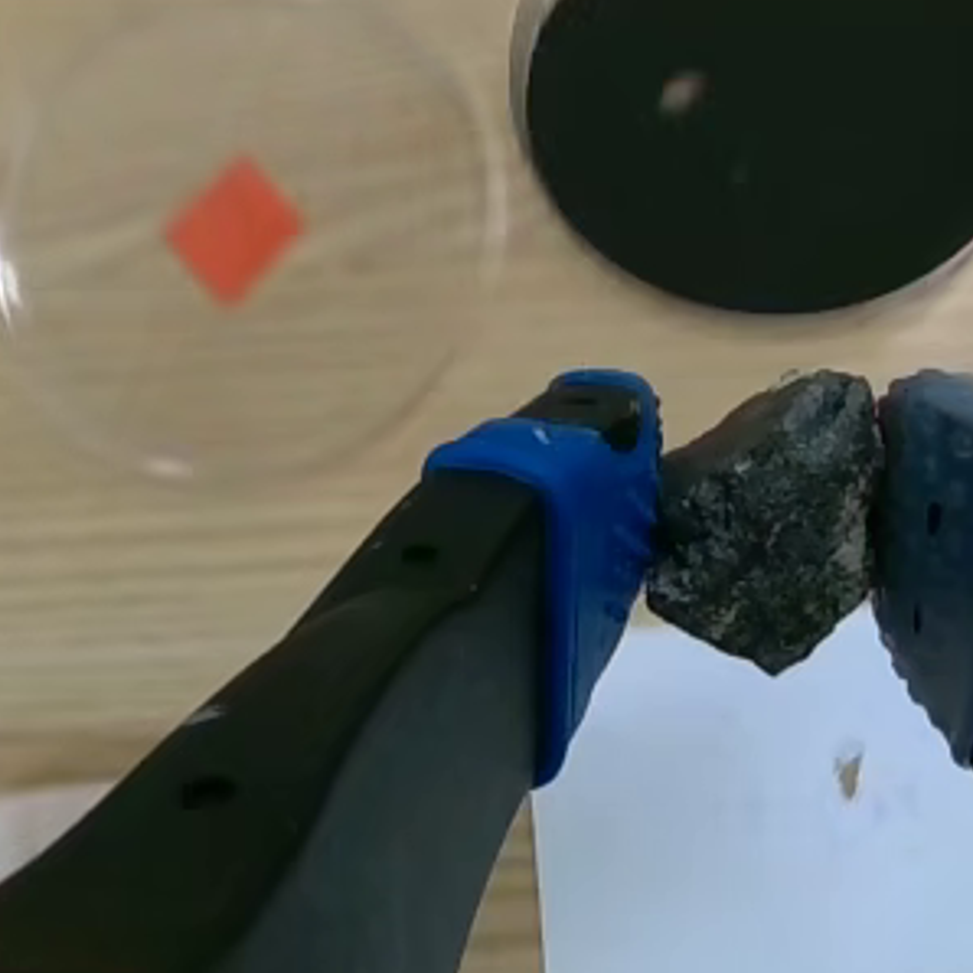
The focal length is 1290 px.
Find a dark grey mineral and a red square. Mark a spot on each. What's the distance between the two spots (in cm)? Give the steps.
Dark grey mineral: at (762, 520), depth ≈ 13.7 cm
Red square: at (233, 223), depth ≈ 21.7 cm
Gap across the image ≈ 9.2 cm
Depth gap = 21.7 − 13.7 = 8.0 cm
Distance = √(gap across the image² + depth gap²) = √(9.2² + 8.0²) = 12.2 cm
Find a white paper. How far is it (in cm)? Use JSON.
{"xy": [873, 879], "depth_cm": 19.6}
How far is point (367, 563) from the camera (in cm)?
10.5
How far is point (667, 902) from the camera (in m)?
0.197
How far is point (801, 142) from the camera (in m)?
0.210
